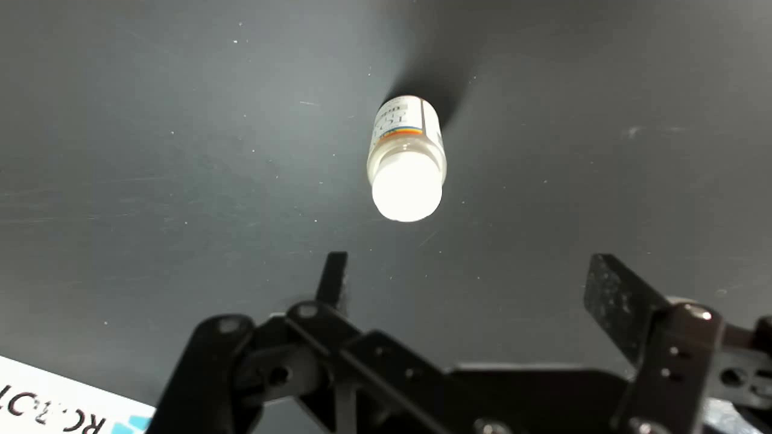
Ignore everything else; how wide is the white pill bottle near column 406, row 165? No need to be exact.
5 cm

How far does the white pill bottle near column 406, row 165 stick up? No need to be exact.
11 cm

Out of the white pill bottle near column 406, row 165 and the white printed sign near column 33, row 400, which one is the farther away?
the white printed sign

